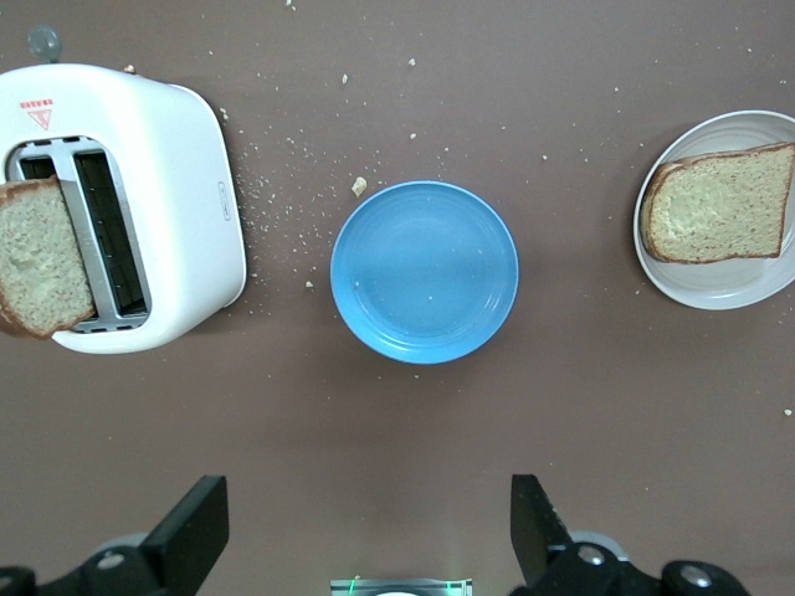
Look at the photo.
I need to line up with the blue plate at pixel <425, 271>. How far sideways?

3.6 centimeters to the right

Along the direction of approach, how far does the blue plate at pixel <425, 271> lie ahead of the tips?

36.9 centimeters

Is it an upward or downward move in the gripper's image to point at the blue plate at pixel <425, 271>?

up

